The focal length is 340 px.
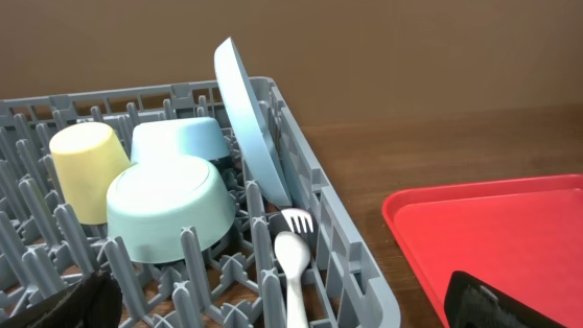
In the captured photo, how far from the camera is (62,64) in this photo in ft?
1.73

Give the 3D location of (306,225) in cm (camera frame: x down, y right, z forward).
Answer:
(5.2, 1.3, 28.8)

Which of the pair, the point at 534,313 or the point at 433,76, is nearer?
the point at 534,313

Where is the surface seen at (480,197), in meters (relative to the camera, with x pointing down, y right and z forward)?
(0.041, 0.229, 0.413)

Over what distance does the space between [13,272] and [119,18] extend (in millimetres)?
377

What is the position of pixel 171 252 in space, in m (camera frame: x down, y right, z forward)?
(0.073, -0.098, 0.275)

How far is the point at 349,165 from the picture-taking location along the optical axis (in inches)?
19.57

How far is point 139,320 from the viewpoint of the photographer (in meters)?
0.27

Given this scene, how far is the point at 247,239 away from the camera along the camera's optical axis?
1.146ft

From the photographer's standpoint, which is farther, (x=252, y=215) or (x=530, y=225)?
(x=530, y=225)

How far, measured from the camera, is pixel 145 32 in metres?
0.52

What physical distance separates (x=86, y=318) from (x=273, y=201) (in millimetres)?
235

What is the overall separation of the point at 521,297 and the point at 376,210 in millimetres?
160

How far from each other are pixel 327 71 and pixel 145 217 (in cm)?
41.7

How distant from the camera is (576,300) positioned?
0.29 metres

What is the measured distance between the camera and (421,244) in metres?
0.35

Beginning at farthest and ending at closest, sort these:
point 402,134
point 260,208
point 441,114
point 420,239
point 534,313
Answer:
point 441,114 → point 402,134 → point 420,239 → point 260,208 → point 534,313

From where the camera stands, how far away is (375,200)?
422 millimetres

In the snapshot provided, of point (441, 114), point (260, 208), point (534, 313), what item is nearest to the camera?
point (534, 313)

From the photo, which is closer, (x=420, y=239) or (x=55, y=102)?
(x=420, y=239)

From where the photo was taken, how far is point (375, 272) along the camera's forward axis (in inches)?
7.76

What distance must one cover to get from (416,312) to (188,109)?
17.56 inches

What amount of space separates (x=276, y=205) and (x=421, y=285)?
0.15 meters
